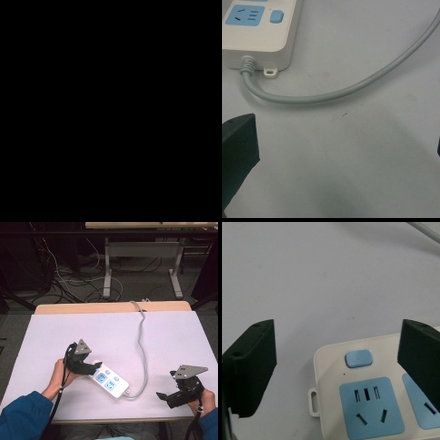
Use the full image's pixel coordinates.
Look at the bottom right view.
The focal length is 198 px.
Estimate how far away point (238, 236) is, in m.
0.273
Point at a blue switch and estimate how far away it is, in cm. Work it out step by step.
Pixel: (358, 358)
Edges: (346, 360), (371, 356)
Size in the image = √((371 − 346)² + (360 − 356)²) = 25 px
Actual size ≈ 1.8 cm
Distance = focal length × actual size / size in the image = 198 × 1.8 / 25 = 14.3 cm
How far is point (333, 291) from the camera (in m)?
0.210
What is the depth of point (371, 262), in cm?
22.6
